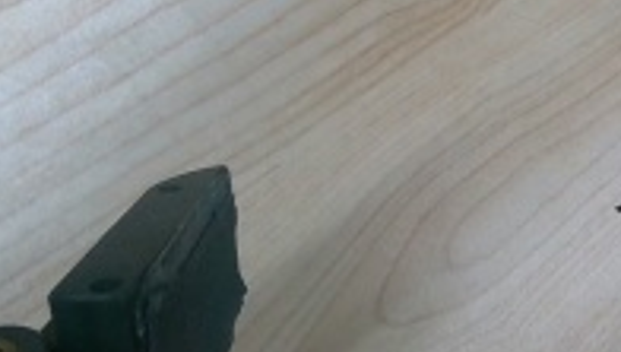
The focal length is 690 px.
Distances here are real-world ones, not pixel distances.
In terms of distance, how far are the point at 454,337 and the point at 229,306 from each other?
0.253 feet

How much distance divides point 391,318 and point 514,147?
2.14 inches

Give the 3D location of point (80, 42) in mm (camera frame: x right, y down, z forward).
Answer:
(-53, -31, 172)

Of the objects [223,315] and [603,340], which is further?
[603,340]

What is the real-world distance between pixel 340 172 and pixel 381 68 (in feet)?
0.096

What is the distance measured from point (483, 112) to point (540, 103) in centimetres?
1.6

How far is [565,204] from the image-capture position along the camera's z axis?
17.1cm

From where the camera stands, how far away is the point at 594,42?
0.181 metres

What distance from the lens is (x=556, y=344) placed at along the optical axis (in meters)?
0.163

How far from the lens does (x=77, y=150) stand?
166 millimetres

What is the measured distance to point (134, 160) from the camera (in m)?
0.167

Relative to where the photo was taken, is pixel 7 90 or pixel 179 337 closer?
pixel 179 337

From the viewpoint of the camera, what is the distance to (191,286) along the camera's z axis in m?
0.090

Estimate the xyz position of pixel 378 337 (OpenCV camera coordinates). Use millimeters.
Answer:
(16, 39, 161)

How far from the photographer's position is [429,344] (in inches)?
6.36

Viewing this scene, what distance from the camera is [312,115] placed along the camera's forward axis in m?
0.172

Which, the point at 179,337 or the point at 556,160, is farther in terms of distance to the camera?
the point at 556,160

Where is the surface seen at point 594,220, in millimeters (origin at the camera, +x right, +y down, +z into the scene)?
(74, 11, 171)

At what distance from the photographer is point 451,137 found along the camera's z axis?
6.81 inches

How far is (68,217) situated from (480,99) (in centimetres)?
10.3

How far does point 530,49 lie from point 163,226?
0.123 meters
